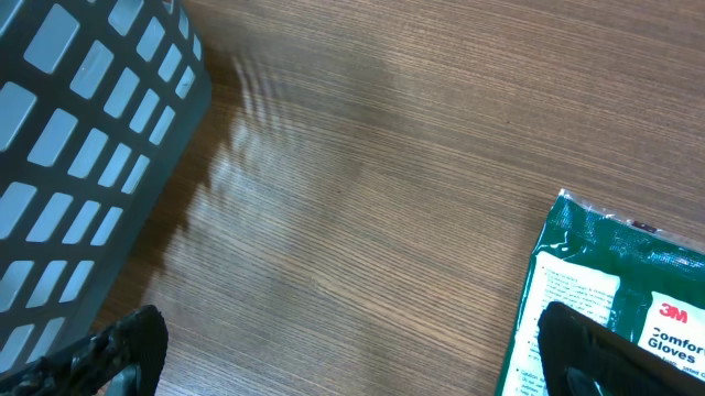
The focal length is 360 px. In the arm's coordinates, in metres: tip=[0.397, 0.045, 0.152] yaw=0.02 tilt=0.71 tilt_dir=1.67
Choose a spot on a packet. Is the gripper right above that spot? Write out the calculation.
Packet: pixel (613, 267)
Where the gripper would land: (367, 304)
Error right in the picture ~ 0.164 m
Error up in the picture ~ 0.024 m
Picture right, in the arm's axes = (cos(yaw), sin(yaw)) = (cos(0.02), sin(0.02)) = (1.000, 0.020)
Picture up, in the arm's axes = (-sin(yaw), cos(yaw)) = (-0.020, 1.000)
Move = error right * picture right + error up * picture up = 0.164 * (1.000, 0.020) + 0.024 * (-0.020, 1.000) = (0.164, 0.027) m
Target = tip + move = (0.397, 0.045) + (0.164, 0.027) = (0.561, 0.072) m
Length of the move = sqrt(0.164**2 + 0.027**2) = 0.166 m
Lined up (within 0.02 m)? 0.166 >= 0.02, so no
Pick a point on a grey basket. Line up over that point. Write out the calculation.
Grey basket: pixel (106, 81)
Where the gripper would land: (367, 304)
Error right in the picture ~ -0.130 m
Error up in the picture ~ 0.111 m
Picture right, in the arm's axes = (cos(yaw), sin(yaw)) = (cos(0.02), sin(0.02)) = (1.000, 0.020)
Picture up, in the arm's axes = (-sin(yaw), cos(yaw)) = (-0.020, 1.000)
Move = error right * picture right + error up * picture up = -0.130 * (1.000, 0.020) + 0.111 * (-0.020, 1.000) = (-0.132, 0.108) m
Target = tip + move = (0.397, 0.045) + (-0.132, 0.108) = (0.265, 0.153) m
Length of the move = sqrt((-0.132)**2 + 0.108**2) = 0.171 m
Lined up before moving (within 0.02 m)? 0.171 >= 0.02, so no
